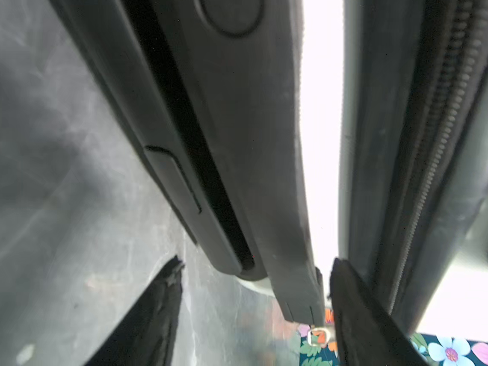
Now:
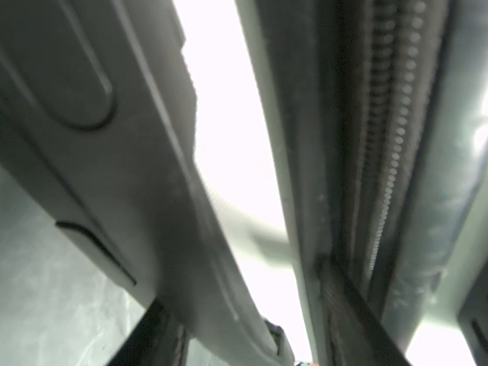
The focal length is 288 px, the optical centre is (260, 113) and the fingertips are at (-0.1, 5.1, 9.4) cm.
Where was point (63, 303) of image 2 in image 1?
[144, 219]
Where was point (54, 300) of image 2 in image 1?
[139, 215]
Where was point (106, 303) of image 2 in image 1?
[170, 230]
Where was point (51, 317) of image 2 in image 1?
[137, 228]
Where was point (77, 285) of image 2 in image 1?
[153, 208]
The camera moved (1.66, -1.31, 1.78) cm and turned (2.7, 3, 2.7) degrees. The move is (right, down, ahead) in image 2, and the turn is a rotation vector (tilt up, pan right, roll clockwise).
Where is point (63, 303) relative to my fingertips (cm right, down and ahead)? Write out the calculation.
Same point in image 1: (144, 219)
Lens distortion: small
Corrected for the turn = (144, 219) rotated by (-2.7, -3, -2.7) degrees = (129, 243)
Disparity in x = 129 - 63 = 66 px
Pixels from centre = 129 - 260 = -131 px
Depth = (focal length · move right - pixels from centre · move ahead) / disparity = (288 · 1.66 - (-131) · 1.78) / 66 = (478.08 - (-233.18)) / 66 = 711.26 / 66 = 10.8 cm
Right of the camera ≈ -7.4 cm
Down from the camera ≈ 6.7 cm
From the fingertips = (right, down, depth) - fingertips = (-7.4, 6.7, 10.8) - (-0.1, 5.1, 9.4) = (-7.3, 1.6, 1.4) cm
Between the fingers? no
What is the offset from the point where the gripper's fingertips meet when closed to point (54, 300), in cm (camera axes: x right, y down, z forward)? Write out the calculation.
Same point in image 1: (139, 215)
Lens distortion: small
Corrected for the turn = (139, 215) rotated by (-2.7, -3, -2.7) degrees = (124, 239)
Disparity in x = 124 - 54 = 70 px
Pixels from centre = 124 - 260 = -136 px
Depth = (focal length · move right - pixels from centre · move ahead) / disparity = (288 · 1.66 - (-136) · 1.78) / 70 = (478.08 - (-242.08)) / 70 = 720.16 / 70 = 10.3 cm
Right of the camera ≈ -7.4 cm
Down from the camera ≈ 6.3 cm
From the fingertips = (right, down, depth) - fingertips = (-7.4, 6.3, 10.3) - (-0.1, 5.1, 9.4) = (-7.3, 1.2, 0.9) cm
Between the fingers? no
